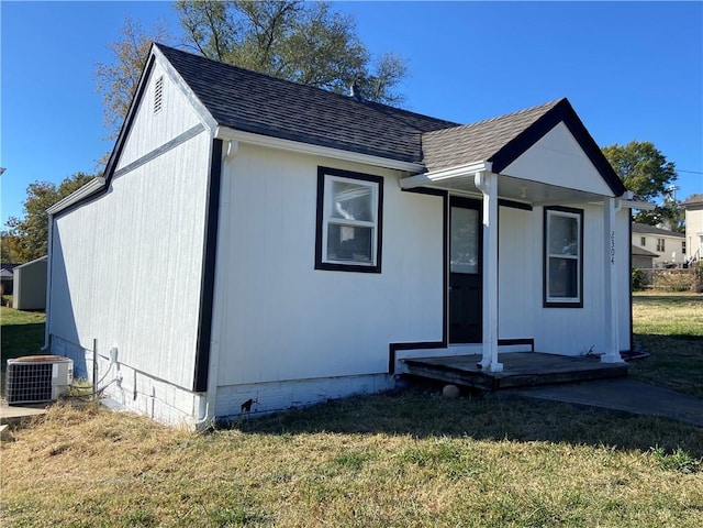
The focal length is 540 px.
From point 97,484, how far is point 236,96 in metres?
4.59

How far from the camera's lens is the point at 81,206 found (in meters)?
11.0

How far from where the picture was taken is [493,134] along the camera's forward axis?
23.2 feet

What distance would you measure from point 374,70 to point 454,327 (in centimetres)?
2015

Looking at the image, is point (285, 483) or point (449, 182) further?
point (449, 182)

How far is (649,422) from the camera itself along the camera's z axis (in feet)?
15.6

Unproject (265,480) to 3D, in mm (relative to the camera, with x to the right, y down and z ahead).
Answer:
(-622, 1556, 3920)

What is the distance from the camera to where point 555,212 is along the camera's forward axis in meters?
8.76

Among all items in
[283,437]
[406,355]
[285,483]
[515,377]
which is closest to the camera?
[285,483]

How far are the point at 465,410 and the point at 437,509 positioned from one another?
89.7 inches

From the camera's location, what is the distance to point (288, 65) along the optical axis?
23.6 meters

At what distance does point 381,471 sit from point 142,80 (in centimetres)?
686

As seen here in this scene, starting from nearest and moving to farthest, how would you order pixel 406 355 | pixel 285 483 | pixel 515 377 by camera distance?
pixel 285 483
pixel 515 377
pixel 406 355

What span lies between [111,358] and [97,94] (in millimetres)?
18414

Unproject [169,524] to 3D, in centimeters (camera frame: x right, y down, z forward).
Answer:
(-110, 157, 329)

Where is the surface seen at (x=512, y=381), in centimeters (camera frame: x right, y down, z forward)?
(175, 127, 591)

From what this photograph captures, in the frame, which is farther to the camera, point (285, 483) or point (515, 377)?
point (515, 377)

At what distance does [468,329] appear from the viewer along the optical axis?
7766 mm

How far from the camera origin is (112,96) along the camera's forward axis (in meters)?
22.8

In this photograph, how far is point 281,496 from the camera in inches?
142

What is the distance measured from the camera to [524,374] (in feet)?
19.8

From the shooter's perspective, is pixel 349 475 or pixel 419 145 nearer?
pixel 349 475

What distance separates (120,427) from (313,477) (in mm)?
3119
